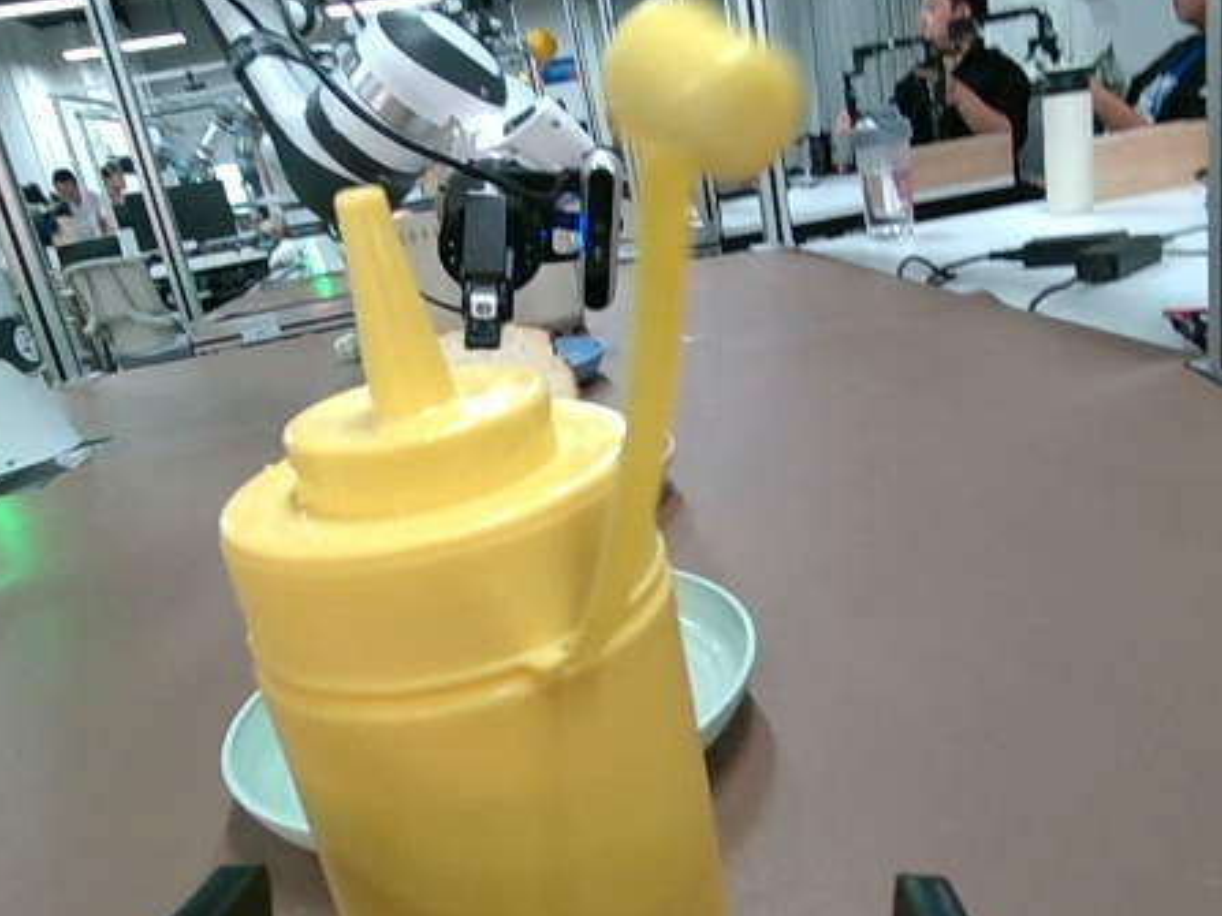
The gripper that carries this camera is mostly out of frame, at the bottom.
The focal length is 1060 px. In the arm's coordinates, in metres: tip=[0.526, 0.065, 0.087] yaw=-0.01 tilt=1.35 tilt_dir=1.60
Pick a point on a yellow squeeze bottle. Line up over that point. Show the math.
Yellow squeeze bottle: pixel (452, 578)
Where the gripper would land: (593, 898)
Error right in the picture ≈ -0.003 m
Error up in the picture ≈ -0.018 m (measured parallel to the ground, though from here the point appears above the landing spot)
Picture right, in the arm's axes = (cos(yaw), sin(yaw)) = (cos(-0.01), sin(-0.01)) = (1.000, -0.010)
Picture up, in the arm's axes = (-sin(yaw), cos(yaw)) = (0.010, 1.000)
Move = error right * picture right + error up * picture up = -0.003 * (1.000, -0.010) + (-0.018) * (0.010, 1.000) = (-0.003, -0.018) m
New position = tip + move = (0.526, 0.065) + (-0.003, -0.018) = (0.523, 0.047) m
Length of the move = sqrt((-0.003)^2 + (-0.018)^2) = 0.018 m
Already lined up (within 0.02 m)? 0.018 < 0.02, so yes
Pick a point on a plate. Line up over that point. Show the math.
Plate: pixel (720, 638)
Where the gripper would land: (593, 898)
Error right in the picture ≈ 0.024 m
Error up in the picture ≈ 0.241 m
Picture right, in the arm's axes = (cos(yaw), sin(yaw)) = (cos(-0.01), sin(-0.01)) = (1.000, -0.010)
Picture up, in the arm's axes = (-sin(yaw), cos(yaw)) = (0.010, 1.000)
Move = error right * picture right + error up * picture up = 0.024 * (1.000, -0.010) + 0.241 * (0.010, 1.000) = (0.026, 0.241) m
New position = tip + move = (0.526, 0.065) + (0.026, 0.241) = (0.552, 0.306) m
Length of the move = sqrt(0.026^2 + 0.241^2) = 0.242 m
Already lined up (within 0.02 m)? 0.242 >= 0.02, so no
